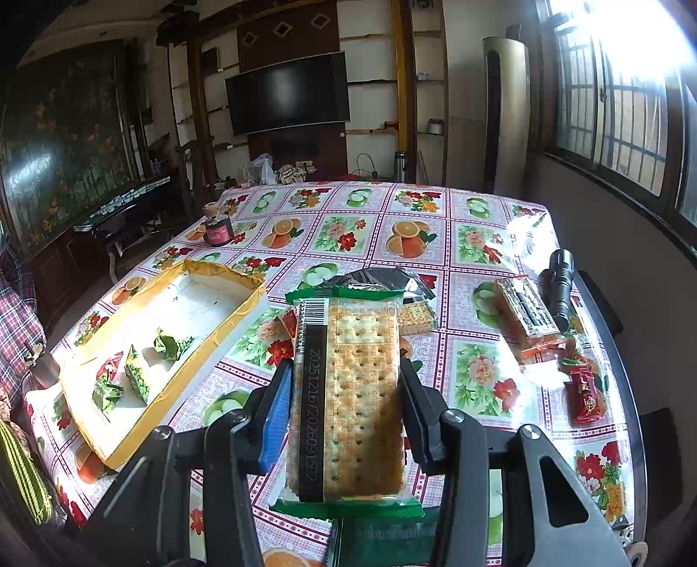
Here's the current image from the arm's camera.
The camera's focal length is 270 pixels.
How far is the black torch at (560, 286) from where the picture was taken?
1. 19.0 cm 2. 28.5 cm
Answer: 2
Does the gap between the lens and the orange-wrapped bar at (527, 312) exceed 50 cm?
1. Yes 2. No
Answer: 2
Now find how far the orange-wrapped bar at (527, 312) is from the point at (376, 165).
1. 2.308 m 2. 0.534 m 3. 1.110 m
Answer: 1
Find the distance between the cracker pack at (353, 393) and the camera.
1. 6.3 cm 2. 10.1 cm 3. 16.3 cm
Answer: 2
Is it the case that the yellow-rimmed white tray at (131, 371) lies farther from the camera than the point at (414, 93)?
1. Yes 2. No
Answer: 2
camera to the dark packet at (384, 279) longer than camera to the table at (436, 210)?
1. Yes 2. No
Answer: 2
